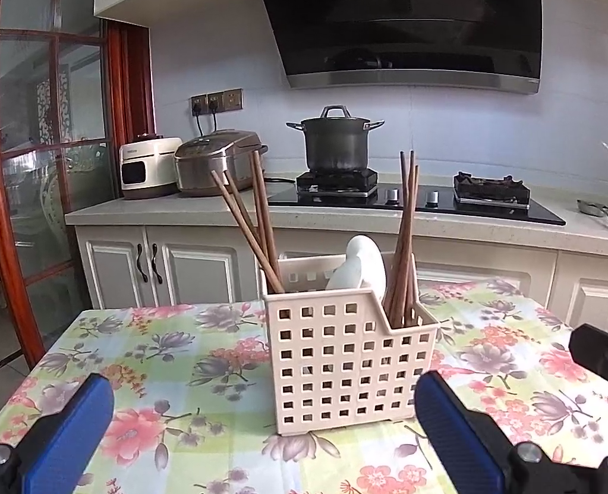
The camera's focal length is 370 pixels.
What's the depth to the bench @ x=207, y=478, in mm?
258 mm
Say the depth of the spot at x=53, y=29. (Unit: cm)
108.2 cm
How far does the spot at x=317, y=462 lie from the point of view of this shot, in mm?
280 mm
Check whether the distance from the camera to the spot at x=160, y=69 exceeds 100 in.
No
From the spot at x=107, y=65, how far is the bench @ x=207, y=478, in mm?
1771 mm
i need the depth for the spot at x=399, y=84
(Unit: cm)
123.2 cm
